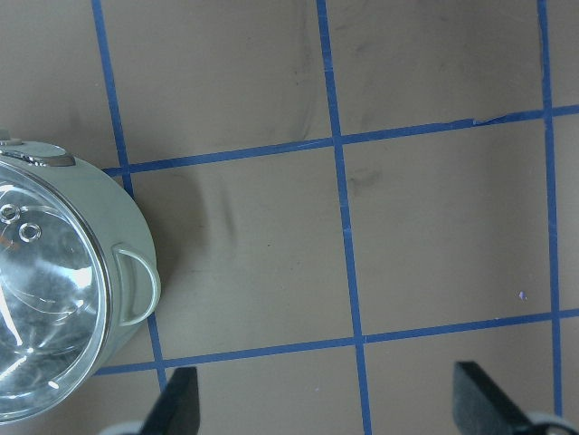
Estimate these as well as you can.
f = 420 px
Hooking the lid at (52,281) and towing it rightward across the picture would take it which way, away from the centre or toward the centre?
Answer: toward the centre
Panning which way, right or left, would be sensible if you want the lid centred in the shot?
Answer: left
